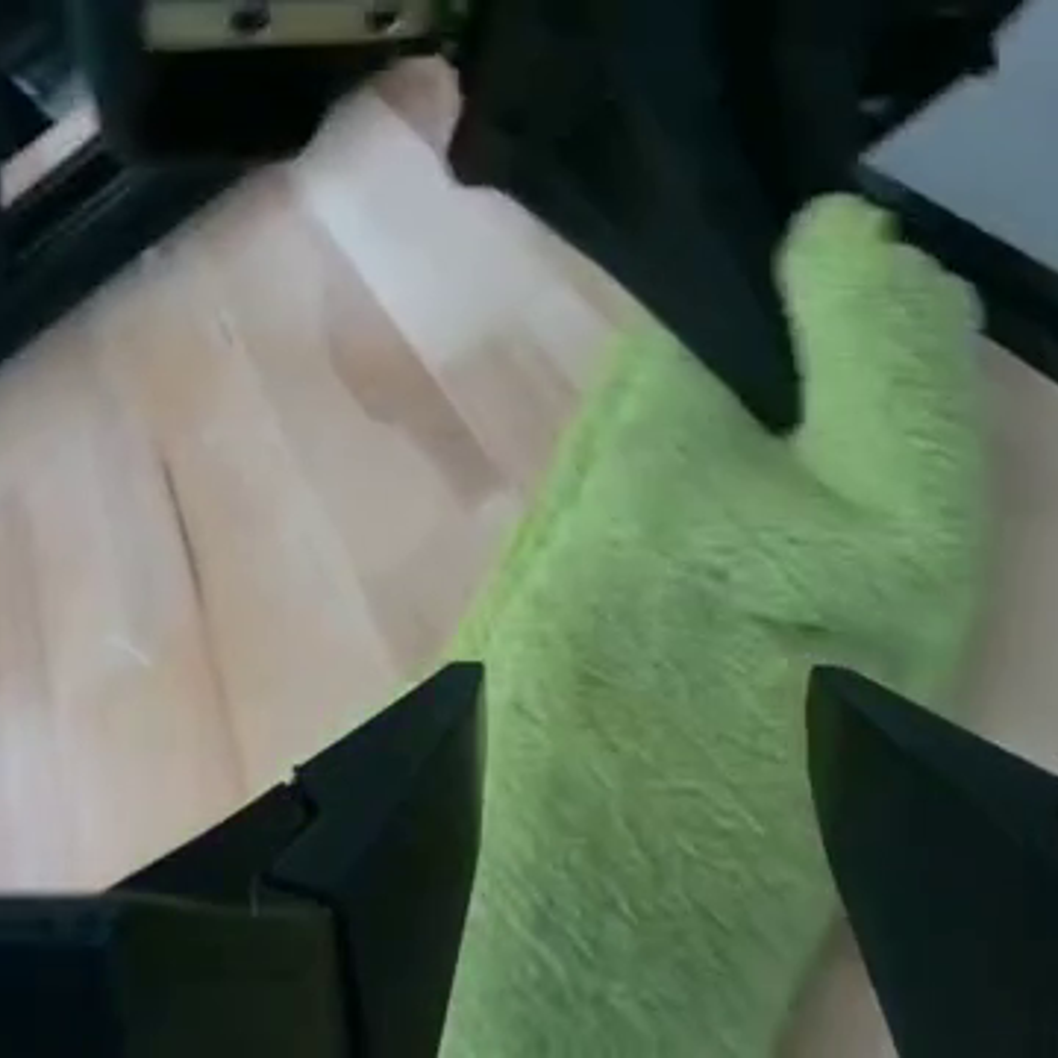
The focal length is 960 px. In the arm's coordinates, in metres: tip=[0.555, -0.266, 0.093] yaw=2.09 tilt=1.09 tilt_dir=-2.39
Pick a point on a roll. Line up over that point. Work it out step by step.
Roll: pixel (703, 648)
Going straight down, the gripper lands at: (736, 820)
Offset right in the image ~ 0.000 m
Offset up in the image ~ 0.023 m
Image right, in the arm's axes = (cos(yaw), sin(yaw)) = (cos(2.09), sin(2.09)) = (-0.496, 0.868)
Image up, in the arm's axes = (-sin(yaw), cos(yaw)) = (-0.868, -0.496)
Move = offset right * image right + offset up * image up = 0.000 * (-0.496, 0.868) + 0.023 * (-0.868, -0.496) = (-0.020, -0.011) m
Target = tip + move = (0.555, -0.266) + (-0.020, -0.011) = (0.535, -0.277) m
Length of the move = sqrt((-0.020)**2 + (-0.011)**2) = 0.023 m
Lined up before moving (within 0.02 m)? 0.023 >= 0.02, so no
